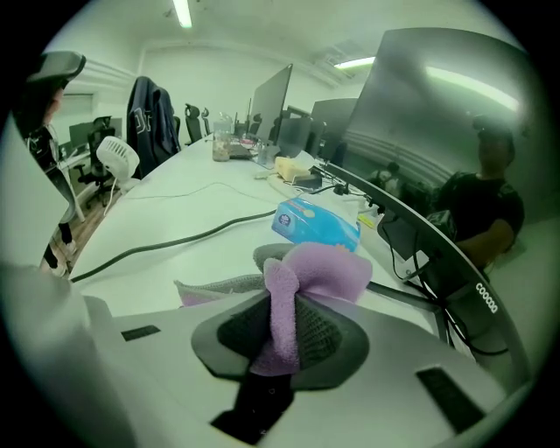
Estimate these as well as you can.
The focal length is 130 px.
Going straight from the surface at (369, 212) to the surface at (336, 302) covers 34.3 centimetres.
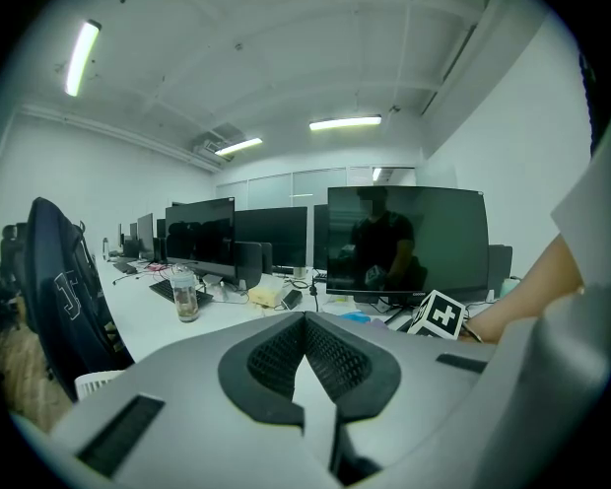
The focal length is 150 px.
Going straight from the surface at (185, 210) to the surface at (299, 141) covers 337.4 centimetres.
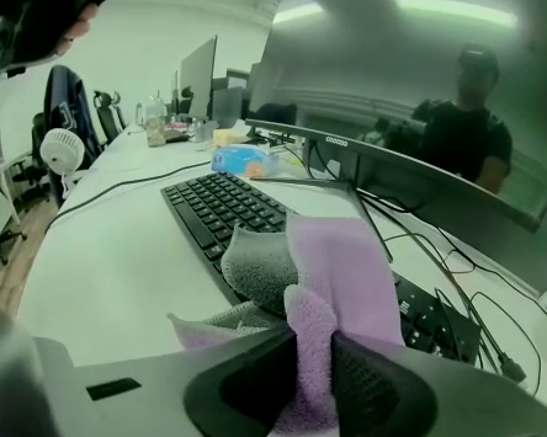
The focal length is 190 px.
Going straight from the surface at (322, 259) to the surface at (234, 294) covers 7.9 centimetres.
